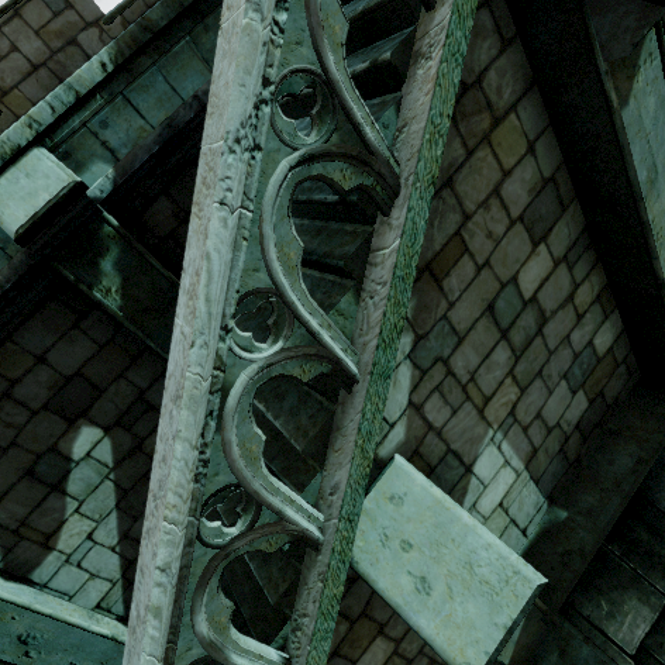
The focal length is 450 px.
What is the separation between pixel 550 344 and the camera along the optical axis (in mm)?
4010

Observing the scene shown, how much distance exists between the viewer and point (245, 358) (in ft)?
7.65

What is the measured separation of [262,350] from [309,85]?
1.36 meters

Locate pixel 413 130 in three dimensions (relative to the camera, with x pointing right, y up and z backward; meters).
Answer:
(0.45, 1.13, -2.50)

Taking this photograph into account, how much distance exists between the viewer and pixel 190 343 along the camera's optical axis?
80.2 inches

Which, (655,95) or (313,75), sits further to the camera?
(655,95)

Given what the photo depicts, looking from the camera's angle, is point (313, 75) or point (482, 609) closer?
point (313, 75)

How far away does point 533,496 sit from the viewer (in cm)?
449

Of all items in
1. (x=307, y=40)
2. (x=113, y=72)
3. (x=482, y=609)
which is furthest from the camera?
(x=113, y=72)

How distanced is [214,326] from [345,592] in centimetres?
242

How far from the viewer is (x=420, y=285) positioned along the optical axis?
300cm

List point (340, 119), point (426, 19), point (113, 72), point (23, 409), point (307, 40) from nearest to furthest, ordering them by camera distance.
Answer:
1. point (307, 40)
2. point (340, 119)
3. point (426, 19)
4. point (113, 72)
5. point (23, 409)

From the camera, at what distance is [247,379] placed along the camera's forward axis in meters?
2.34

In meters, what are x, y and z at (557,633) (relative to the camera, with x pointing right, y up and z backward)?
(2.01, -2.70, -4.39)

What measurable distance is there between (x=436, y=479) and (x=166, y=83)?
4.06m

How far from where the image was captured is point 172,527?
7.23ft

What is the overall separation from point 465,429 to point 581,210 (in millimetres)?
1985

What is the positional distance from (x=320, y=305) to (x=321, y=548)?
1.56m

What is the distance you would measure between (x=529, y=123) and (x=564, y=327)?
178cm

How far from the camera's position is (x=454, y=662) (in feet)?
9.37

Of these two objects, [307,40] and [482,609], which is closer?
[307,40]

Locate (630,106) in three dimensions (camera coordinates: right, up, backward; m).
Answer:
(1.92, 1.47, -3.00)

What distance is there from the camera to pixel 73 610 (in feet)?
15.9
